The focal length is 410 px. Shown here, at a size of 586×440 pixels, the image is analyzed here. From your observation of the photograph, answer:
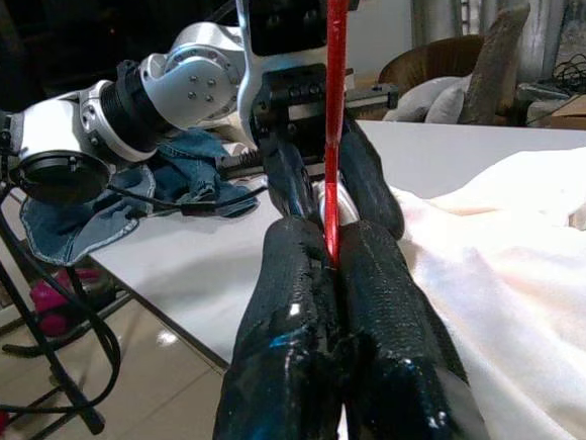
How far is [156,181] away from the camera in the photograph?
26.59 inches

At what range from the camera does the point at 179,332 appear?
403mm

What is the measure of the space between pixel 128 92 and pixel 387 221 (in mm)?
221

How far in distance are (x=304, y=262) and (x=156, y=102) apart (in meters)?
0.250

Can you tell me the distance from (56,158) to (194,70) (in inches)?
4.71

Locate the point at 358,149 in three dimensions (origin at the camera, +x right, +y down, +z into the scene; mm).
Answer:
(30, -32, 184)

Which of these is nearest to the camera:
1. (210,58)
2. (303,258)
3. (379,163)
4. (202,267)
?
(303,258)

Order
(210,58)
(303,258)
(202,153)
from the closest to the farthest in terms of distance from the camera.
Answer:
(303,258)
(210,58)
(202,153)

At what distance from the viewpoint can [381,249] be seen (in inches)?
3.05

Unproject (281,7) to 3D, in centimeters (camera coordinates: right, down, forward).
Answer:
(-0.5, -9.4, 17.7)

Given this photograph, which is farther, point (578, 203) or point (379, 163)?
point (578, 203)

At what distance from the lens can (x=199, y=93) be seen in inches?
10.84

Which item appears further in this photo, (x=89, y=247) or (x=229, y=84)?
(x=89, y=247)

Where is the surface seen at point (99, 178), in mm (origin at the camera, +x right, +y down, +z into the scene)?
(-148, -32, 314)

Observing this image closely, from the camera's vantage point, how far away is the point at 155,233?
2.072 feet

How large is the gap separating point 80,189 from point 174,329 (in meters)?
0.170

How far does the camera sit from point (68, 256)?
0.618 metres

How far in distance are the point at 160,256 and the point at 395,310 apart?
533mm

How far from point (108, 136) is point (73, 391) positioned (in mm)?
1143

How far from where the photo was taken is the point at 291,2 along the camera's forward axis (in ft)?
0.578

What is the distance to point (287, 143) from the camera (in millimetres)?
192

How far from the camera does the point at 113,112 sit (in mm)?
292

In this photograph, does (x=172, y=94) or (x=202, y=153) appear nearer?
(x=172, y=94)
